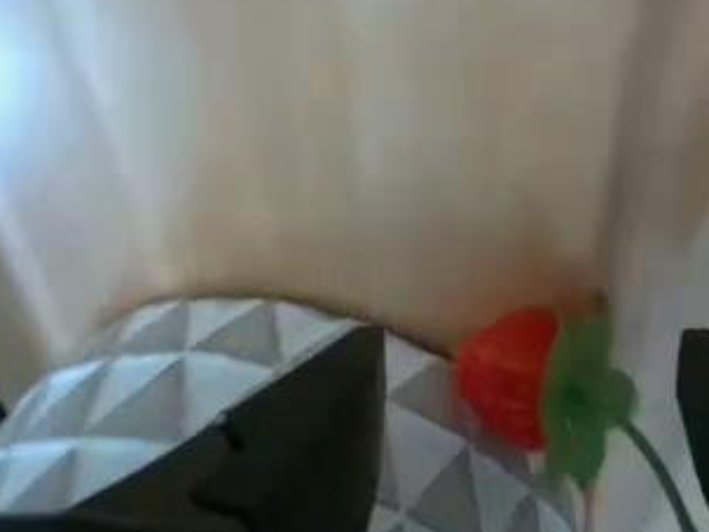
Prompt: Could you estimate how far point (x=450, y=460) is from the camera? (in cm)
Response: Point (x=450, y=460) sits about 12.3 cm away.

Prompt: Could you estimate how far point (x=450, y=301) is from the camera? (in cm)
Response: Point (x=450, y=301) sits about 13.2 cm away.

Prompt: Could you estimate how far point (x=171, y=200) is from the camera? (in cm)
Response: Point (x=171, y=200) sits about 13.6 cm away.

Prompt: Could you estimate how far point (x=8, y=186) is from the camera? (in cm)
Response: Point (x=8, y=186) sits about 14.7 cm away.

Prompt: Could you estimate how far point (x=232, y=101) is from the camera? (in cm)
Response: Point (x=232, y=101) sits about 11.8 cm away.

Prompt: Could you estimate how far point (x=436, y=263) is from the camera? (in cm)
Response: Point (x=436, y=263) sits about 12.7 cm away.

